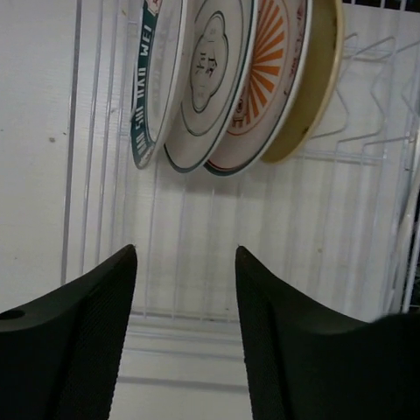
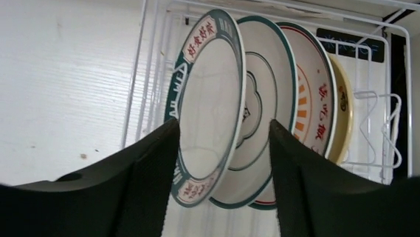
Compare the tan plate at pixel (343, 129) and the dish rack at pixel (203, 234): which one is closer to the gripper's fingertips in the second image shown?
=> The tan plate
